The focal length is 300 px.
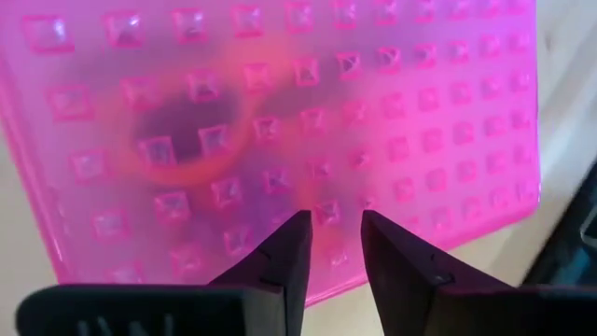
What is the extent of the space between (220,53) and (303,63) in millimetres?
32

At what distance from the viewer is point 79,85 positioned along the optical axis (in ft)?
0.310

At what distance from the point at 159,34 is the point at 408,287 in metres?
0.106

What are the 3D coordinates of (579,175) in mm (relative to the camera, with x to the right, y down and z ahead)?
(217, 3, 233)

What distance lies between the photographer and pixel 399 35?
12.8 centimetres

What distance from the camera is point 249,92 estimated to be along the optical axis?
0.368ft

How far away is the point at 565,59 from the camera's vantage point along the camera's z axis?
20.7 centimetres

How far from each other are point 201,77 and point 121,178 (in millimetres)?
44

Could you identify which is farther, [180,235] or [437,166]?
[437,166]

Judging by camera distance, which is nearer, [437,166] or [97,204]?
[97,204]

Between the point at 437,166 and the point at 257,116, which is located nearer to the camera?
the point at 257,116

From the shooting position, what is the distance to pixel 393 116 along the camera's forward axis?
0.426 feet

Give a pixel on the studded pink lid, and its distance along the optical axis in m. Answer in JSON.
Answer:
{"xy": [281, 122], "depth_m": 0.117}

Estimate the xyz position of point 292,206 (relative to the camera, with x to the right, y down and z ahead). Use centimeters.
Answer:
(-0.4, 1.5, 12.2)

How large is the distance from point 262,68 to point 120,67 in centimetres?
4.7

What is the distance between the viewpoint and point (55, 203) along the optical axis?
0.094m

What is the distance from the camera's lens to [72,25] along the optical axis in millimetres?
92

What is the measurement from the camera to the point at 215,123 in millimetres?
110
